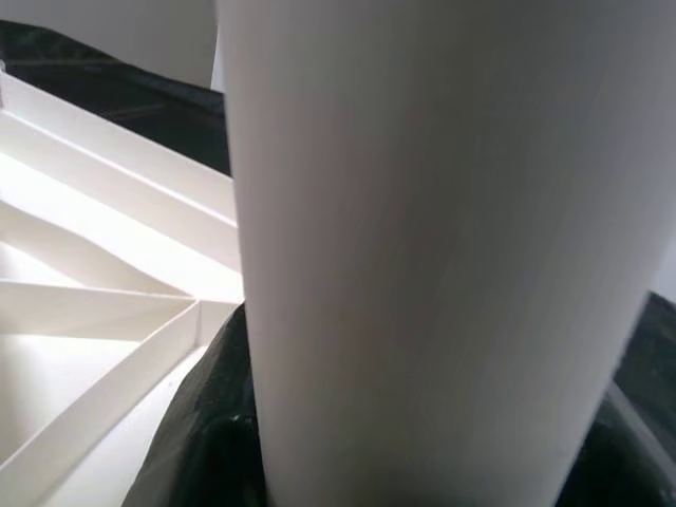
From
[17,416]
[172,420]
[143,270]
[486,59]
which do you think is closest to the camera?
[486,59]

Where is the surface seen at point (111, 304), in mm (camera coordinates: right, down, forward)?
(-110, 27, 206)

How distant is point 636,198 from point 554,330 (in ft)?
0.057

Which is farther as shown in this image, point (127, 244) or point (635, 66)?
point (127, 244)

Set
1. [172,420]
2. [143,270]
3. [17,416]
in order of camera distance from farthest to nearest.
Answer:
1. [143,270]
2. [17,416]
3. [172,420]

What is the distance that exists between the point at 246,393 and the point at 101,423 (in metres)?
0.149

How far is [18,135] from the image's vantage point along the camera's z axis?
12.15 inches

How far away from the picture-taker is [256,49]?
0.154 feet

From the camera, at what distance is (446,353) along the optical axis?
0.052m

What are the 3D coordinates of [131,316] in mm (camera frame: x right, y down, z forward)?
(-102, 33, 210)

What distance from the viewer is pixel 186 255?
265 mm

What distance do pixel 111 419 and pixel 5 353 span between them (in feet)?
0.188

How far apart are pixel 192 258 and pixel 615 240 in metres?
0.249

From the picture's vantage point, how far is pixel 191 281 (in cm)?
25.1

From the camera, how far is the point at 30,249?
0.802ft

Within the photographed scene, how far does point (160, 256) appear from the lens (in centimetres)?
25.9

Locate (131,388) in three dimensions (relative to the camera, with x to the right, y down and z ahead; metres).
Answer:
(-0.092, 0.062, 0.189)

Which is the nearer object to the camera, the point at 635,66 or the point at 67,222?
the point at 635,66

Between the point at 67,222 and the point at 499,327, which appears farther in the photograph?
the point at 67,222

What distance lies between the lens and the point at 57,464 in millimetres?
156

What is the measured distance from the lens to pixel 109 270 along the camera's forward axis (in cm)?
23.7

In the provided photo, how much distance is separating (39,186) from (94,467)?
0.203 meters
